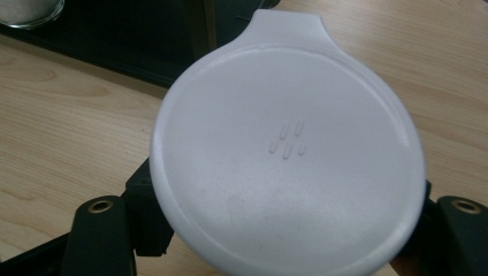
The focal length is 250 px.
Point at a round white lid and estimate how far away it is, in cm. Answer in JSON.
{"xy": [287, 158], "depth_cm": 6.8}
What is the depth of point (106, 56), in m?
0.21
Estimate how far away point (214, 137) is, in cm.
7.0
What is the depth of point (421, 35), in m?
0.25
